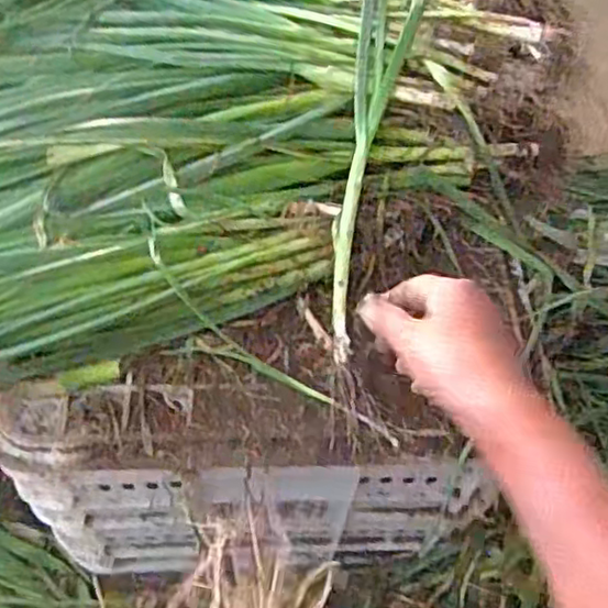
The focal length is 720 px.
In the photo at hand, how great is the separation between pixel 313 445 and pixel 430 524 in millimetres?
285

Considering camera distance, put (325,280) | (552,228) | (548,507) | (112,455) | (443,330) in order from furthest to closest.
(552,228), (325,280), (112,455), (443,330), (548,507)

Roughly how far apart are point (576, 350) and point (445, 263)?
0.240m

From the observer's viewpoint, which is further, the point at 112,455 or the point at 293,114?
the point at 293,114

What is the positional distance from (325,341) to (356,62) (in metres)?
0.216

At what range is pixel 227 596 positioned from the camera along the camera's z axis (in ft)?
2.332

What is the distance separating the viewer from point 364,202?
565 millimetres

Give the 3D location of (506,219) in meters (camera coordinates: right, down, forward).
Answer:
(0.167, -0.070, 0.596)

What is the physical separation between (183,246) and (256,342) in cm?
8.9

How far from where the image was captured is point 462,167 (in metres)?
0.568

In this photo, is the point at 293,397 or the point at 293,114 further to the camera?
the point at 293,114

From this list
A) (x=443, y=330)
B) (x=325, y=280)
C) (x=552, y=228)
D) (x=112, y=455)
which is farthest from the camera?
(x=552, y=228)

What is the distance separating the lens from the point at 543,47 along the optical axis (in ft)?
1.793

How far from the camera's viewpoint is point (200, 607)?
2.335 feet

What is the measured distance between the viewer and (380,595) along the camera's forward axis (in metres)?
0.708

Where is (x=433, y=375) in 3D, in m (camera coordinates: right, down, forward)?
(0.067, 0.037, 0.372)

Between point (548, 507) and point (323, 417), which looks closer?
point (548, 507)

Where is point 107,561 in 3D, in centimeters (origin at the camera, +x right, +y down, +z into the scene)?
(-19.7, 25.8, 71.4)

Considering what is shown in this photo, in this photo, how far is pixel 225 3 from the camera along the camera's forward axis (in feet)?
1.961

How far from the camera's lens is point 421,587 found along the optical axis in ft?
2.315

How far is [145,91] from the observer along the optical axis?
58.7 centimetres

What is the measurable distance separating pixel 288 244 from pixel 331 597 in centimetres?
38.0

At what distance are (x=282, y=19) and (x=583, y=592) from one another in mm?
474
